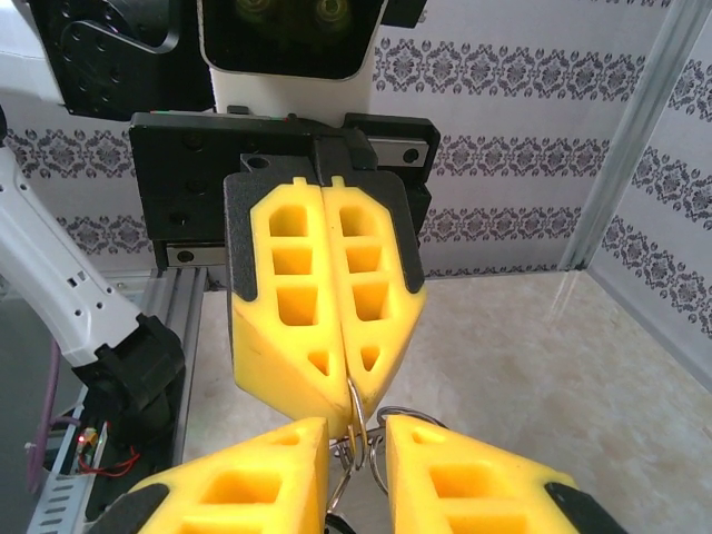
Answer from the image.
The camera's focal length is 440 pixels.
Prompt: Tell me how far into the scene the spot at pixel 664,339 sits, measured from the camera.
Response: 70.4 cm

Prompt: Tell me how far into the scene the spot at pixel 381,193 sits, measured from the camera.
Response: 12.7 cm

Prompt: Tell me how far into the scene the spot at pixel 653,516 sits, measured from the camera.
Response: 46.1 cm

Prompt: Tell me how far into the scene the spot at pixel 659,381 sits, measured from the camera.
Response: 62.1 cm

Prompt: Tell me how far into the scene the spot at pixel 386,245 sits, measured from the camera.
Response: 11.9 cm

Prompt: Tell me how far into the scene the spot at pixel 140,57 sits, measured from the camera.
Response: 19.2 cm

